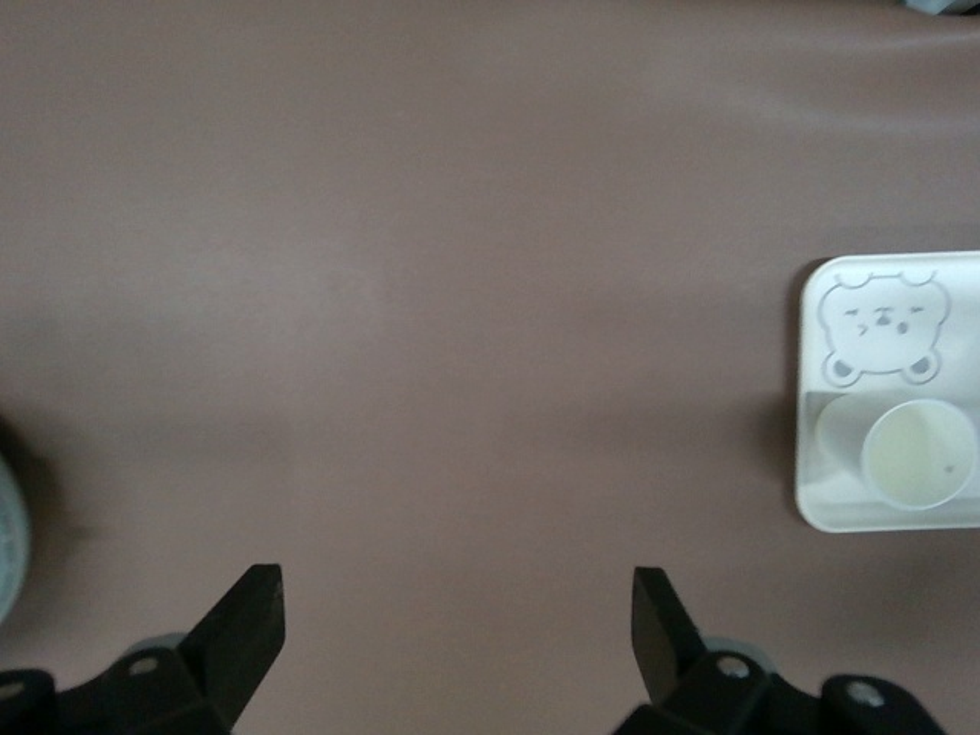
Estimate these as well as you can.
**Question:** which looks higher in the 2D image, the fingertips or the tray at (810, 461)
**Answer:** The tray at (810, 461) is higher in the 2D image.

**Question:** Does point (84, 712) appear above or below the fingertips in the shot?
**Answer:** Point (84, 712) appears below the fingertips in the shot.

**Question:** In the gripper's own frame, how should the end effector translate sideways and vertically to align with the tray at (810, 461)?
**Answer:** Shift 264 millimetres right and 35 millimetres down.

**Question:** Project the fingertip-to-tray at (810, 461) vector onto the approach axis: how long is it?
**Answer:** Looks like 309 millimetres.

